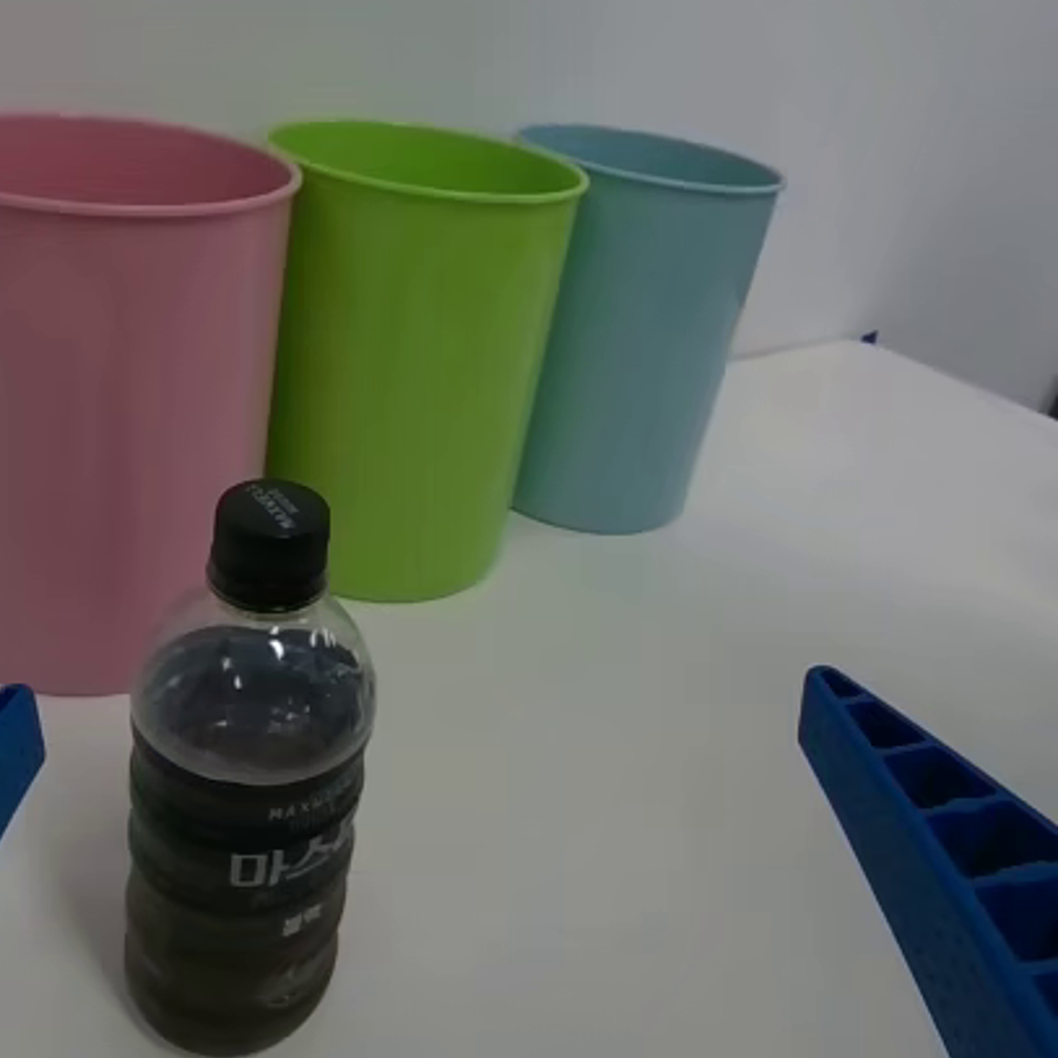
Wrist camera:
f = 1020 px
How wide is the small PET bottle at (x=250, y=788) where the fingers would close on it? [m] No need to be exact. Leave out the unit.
0.07

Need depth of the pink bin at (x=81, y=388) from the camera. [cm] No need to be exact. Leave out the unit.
38

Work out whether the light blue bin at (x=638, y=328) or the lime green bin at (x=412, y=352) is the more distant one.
light blue bin

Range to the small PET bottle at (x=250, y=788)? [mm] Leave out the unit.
263

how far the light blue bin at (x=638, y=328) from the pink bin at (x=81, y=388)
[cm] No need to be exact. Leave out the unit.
32

